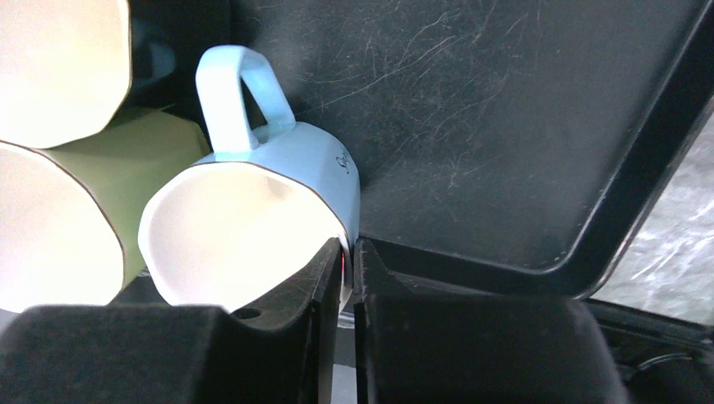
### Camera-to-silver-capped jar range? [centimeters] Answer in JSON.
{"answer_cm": null}

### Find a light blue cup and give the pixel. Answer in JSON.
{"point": [269, 194]}

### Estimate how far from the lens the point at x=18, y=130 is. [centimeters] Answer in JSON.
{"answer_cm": 12.6}

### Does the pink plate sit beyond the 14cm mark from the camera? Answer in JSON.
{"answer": null}

